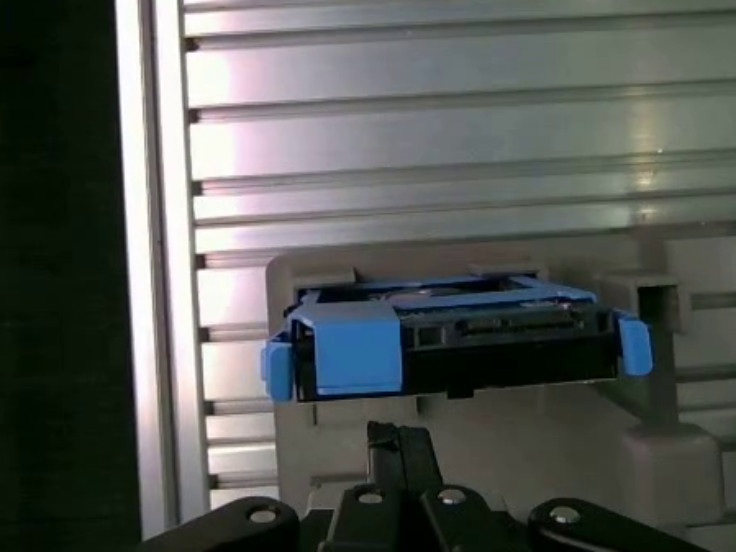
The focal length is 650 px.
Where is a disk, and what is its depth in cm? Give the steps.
Pixel: (451, 343)
Opposite edges: (265, 347), (648, 326)
Size in the image = √((648 − 265)² + (347 − 326)²) = 384 px
True size ≈ 11.4 cm
Distance from the camera = focal length × true size ÷ size in the image = 650 × 11.4 ÷ 384 = 19.3 cm
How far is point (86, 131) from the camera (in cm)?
116.1
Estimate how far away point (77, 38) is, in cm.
116.7
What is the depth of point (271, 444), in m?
0.350
